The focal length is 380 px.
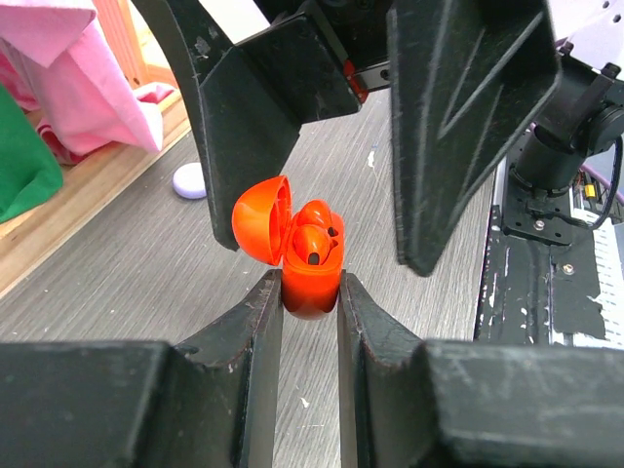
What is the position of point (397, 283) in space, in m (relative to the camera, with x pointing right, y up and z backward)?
(0.081, -0.045, -0.364)

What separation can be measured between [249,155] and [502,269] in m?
0.31

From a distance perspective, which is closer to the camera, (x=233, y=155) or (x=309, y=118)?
(x=233, y=155)

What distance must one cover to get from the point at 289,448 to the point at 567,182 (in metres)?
0.40

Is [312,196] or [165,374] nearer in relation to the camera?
[165,374]

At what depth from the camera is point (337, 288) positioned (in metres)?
0.13

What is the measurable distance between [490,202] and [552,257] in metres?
0.09

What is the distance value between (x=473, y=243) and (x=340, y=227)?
301 millimetres

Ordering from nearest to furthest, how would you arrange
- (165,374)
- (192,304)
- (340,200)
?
1. (165,374)
2. (192,304)
3. (340,200)

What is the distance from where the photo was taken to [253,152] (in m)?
0.17

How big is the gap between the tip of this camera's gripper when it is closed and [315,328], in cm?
19.3

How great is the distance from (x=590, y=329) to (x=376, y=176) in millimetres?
262

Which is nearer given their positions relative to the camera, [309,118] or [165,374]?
[165,374]

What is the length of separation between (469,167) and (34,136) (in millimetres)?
338

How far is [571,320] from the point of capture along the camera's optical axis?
33.9cm

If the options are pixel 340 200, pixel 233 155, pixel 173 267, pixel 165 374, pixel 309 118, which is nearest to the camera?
pixel 165 374

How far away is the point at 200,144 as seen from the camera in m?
0.16

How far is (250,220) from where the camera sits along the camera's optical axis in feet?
0.40

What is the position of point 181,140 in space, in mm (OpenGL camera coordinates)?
(-171, 124, -498)

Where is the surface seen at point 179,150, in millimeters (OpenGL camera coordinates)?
(-169, 108, -486)

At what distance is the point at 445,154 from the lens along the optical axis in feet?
0.34

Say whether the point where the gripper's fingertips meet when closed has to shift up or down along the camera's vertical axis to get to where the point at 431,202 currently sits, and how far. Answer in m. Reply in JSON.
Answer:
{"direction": "up", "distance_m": 0.026}

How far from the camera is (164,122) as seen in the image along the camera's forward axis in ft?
1.51

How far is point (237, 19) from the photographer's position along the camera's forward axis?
0.63m

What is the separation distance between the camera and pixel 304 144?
0.50 metres

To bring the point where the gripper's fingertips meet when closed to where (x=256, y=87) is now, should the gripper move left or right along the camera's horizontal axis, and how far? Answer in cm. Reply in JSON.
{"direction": "left", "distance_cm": 2.3}

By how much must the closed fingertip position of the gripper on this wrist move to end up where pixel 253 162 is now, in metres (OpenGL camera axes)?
(-0.024, 0.050, -0.023)
